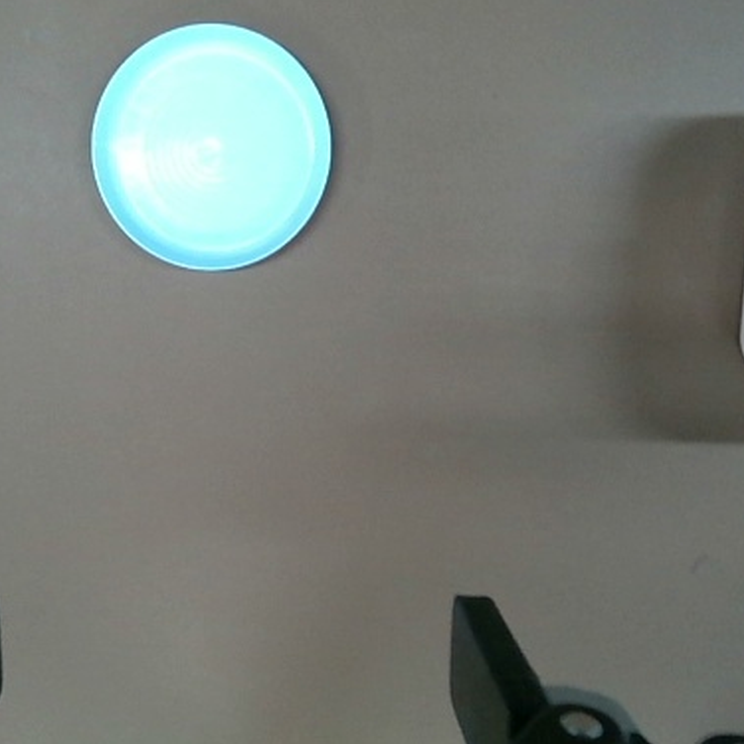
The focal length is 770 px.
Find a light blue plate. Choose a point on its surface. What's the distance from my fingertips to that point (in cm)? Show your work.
Where the fingertips would meet: at (225, 638), depth ≈ 16.4 cm
Light blue plate: at (212, 141), depth ≈ 59.7 cm
Forward = object depth - fingertip depth = 59.7 - 16.4 = 43.3 cm
Right of the fingertips ≈ -3.7 cm
Down from the fingertips ≈ -22.4 cm
Total distance = sqrt(forward^2 + right^2 + down^2) = sqrt(43.3^2 + (-3.7)^2 + (-22.4)^2) = 48.9 cm
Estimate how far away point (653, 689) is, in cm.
66.0
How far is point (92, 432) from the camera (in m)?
0.646
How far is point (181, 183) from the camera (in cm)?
60.4
